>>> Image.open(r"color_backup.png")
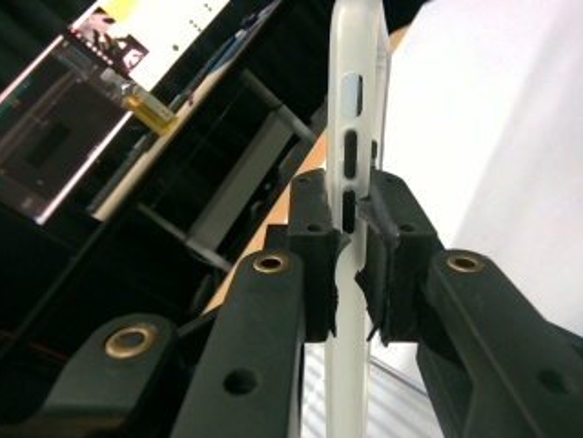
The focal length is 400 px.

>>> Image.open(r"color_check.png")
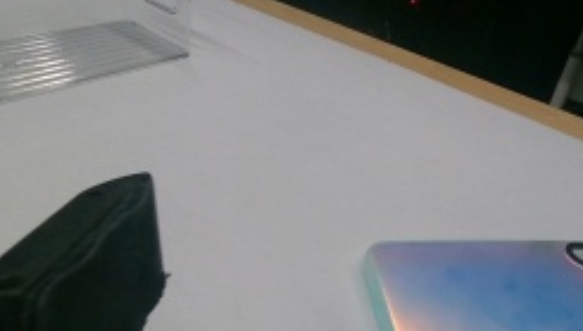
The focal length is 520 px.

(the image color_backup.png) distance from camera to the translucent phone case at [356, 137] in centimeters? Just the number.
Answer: 10.3
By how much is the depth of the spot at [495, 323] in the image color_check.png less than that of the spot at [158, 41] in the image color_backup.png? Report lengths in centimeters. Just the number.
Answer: 136.2
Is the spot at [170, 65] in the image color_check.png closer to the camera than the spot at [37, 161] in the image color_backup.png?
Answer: yes
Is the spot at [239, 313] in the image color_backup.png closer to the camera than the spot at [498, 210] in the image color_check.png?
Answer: yes
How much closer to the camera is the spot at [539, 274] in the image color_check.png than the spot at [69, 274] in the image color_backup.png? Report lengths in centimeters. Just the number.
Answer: 73.4
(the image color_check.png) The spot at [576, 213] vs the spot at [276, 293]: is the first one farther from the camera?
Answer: yes
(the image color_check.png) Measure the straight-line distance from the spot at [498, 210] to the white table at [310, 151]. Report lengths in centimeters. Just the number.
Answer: 12.2
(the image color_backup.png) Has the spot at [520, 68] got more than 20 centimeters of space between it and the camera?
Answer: yes
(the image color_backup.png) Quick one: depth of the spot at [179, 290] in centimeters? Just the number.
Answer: 174.8
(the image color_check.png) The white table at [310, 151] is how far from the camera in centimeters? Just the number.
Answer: 33.6
